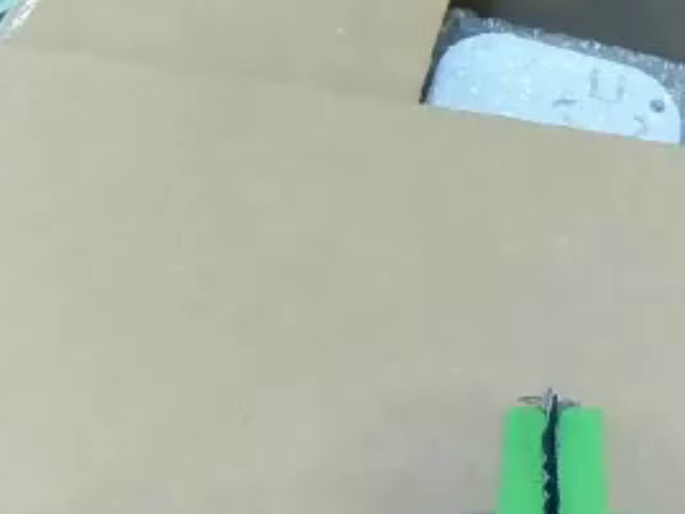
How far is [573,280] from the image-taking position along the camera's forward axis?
172 mm

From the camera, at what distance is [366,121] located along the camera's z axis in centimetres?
19.6

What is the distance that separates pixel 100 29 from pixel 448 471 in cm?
15.8

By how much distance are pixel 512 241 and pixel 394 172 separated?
2.9 cm

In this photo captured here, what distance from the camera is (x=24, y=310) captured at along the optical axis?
7.26 inches

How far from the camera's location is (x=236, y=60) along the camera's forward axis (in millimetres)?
233

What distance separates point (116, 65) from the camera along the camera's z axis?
0.214m

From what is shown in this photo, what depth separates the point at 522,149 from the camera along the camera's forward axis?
18.7 cm

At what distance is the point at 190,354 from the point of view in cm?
17.5

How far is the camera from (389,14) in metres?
0.236

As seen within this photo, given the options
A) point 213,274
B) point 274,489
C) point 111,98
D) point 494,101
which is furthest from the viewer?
point 494,101

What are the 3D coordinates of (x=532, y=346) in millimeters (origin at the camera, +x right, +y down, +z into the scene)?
(34, 17, 166)

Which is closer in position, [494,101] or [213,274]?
[213,274]

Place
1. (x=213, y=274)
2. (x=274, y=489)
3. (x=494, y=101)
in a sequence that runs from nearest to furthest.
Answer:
1. (x=274, y=489)
2. (x=213, y=274)
3. (x=494, y=101)

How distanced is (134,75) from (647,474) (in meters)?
0.142

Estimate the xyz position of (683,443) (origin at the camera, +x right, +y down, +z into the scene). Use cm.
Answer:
(5.9, 3.4, 15.3)

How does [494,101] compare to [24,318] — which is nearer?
[24,318]

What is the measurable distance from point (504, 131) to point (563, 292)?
3.9 centimetres

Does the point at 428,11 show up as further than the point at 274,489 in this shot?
Yes

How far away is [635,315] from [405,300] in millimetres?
43

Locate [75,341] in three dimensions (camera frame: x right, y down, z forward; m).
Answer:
(-0.053, 0.017, 0.179)

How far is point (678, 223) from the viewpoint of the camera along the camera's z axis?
174 mm
